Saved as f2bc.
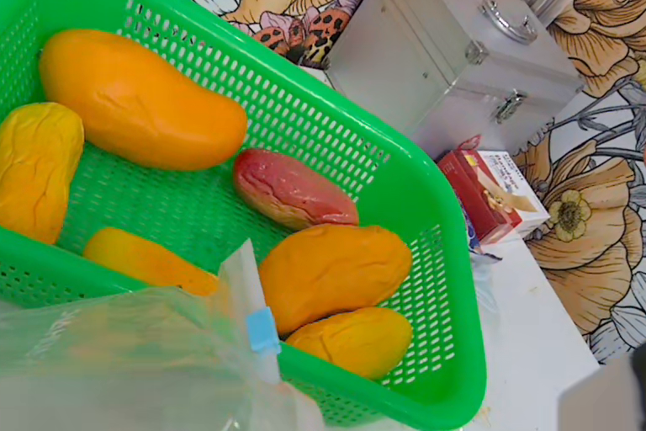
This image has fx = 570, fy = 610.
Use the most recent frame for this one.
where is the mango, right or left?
left
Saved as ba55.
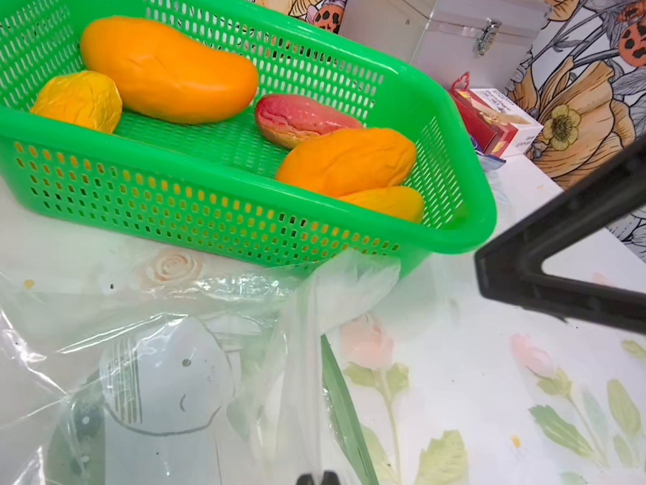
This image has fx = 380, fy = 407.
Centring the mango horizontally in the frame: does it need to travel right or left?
right
